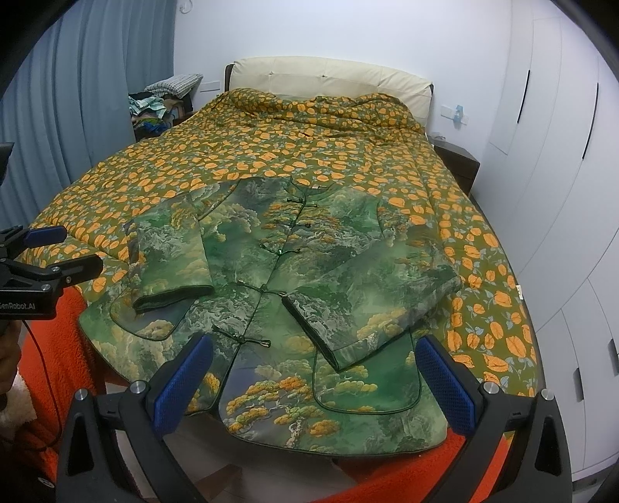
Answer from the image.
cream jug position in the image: Not in this picture.
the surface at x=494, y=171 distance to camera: 1445 mm.
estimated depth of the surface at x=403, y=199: 665 mm.
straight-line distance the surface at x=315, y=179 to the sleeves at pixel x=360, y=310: 506 mm.
